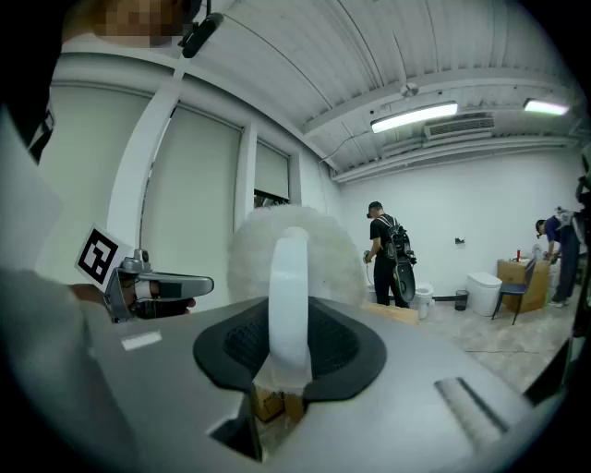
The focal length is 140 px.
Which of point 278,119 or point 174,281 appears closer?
point 174,281

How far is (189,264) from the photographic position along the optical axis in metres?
0.949

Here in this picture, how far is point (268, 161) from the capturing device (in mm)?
1756

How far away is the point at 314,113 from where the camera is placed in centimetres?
155.2

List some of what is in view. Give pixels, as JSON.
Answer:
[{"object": "white handle", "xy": [288, 305]}]

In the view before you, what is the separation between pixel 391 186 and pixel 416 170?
0.609m

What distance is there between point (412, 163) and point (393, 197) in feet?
2.478

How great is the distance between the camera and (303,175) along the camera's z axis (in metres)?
1.996

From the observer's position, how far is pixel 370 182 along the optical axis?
265.5cm

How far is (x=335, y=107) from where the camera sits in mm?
1414

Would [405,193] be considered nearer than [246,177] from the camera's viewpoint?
No

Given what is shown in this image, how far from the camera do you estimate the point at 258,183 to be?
5.267 feet

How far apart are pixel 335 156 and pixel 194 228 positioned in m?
2.678

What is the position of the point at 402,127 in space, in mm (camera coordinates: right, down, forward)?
(1700, -1653, 1587)

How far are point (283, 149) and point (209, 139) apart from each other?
3.560ft

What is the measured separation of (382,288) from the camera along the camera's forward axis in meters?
1.496

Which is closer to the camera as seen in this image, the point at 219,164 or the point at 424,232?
the point at 219,164

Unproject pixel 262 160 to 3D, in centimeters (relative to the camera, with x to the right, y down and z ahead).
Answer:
(-43.4, -93.0, 168.4)
